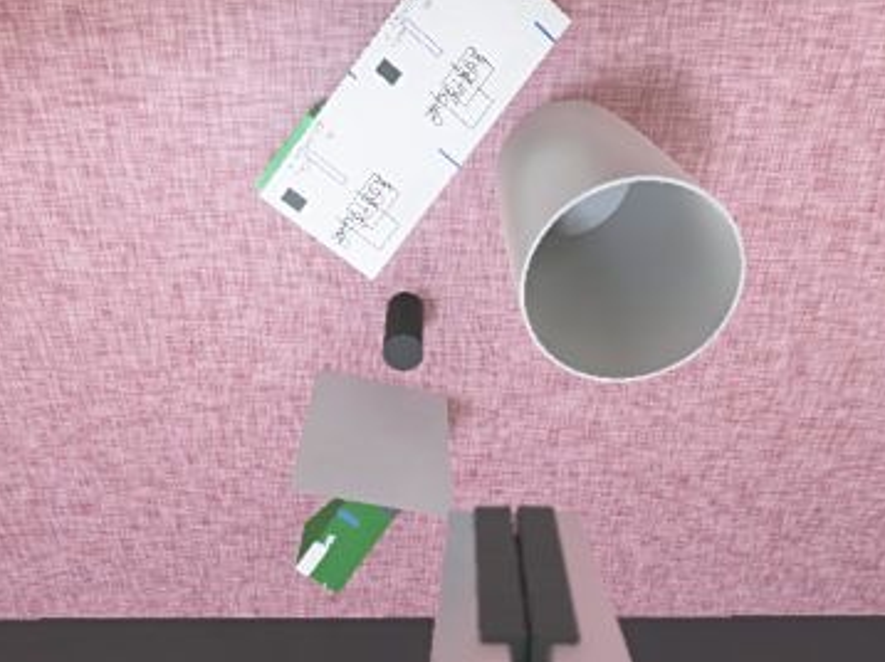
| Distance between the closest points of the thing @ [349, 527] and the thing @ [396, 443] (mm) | 10 |
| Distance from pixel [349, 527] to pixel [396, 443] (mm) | 143 |
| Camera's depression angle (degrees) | 62 |
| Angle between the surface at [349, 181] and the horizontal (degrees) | 16 |
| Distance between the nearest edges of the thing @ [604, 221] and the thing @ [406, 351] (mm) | 87 |
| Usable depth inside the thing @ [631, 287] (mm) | 185 |
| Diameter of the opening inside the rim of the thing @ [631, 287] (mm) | 101 |
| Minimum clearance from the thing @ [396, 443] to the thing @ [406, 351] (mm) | 54 |
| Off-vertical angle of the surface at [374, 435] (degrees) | 0 |
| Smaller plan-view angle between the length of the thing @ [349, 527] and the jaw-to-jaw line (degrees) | 45 |
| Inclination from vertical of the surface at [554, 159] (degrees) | 1 |
